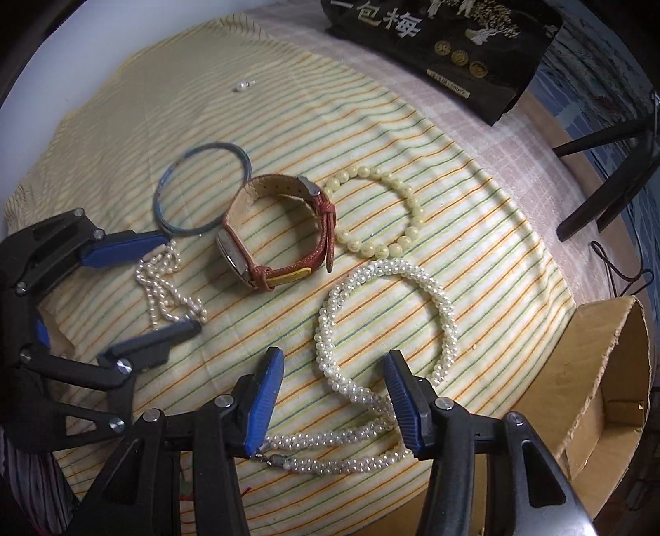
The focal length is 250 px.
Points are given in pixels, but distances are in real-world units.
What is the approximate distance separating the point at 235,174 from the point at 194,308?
8.3cm

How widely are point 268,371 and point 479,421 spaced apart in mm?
81

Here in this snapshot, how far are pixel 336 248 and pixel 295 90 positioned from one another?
0.137 metres

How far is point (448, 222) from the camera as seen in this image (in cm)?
13.6

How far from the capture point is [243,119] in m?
0.146

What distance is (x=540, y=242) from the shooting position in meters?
0.134

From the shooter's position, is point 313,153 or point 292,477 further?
point 313,153

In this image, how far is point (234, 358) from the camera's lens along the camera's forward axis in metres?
0.117

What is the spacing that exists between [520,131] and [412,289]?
0.228m

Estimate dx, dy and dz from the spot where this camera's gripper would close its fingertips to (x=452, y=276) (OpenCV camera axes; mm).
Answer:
(67, -42, 1)

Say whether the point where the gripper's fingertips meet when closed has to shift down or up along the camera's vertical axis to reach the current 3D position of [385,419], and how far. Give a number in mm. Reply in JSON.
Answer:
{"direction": "down", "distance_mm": 31}

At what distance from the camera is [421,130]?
5.88 inches

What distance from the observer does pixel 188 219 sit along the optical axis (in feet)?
0.430

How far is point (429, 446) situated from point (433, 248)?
4.10 inches

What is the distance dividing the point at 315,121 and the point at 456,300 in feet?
0.477

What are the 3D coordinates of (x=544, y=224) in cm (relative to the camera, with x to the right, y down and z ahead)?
(17.4, -5.1, 14.8)

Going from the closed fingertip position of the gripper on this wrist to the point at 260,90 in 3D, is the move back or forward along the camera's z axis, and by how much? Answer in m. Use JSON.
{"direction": "forward", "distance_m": 0.024}

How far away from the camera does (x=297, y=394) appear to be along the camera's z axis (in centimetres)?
11.5

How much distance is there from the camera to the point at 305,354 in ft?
0.392

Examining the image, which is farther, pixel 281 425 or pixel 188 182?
pixel 188 182

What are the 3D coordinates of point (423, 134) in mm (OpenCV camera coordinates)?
(66, -109, 149)

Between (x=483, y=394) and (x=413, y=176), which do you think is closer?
(x=483, y=394)

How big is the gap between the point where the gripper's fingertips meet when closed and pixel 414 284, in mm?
57

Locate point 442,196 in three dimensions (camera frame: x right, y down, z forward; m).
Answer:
(0.069, -0.056, 0.139)

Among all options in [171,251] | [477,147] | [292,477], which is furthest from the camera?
[477,147]

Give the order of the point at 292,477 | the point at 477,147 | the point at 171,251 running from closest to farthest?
the point at 292,477, the point at 171,251, the point at 477,147

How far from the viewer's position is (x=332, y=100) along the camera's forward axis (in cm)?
15.1
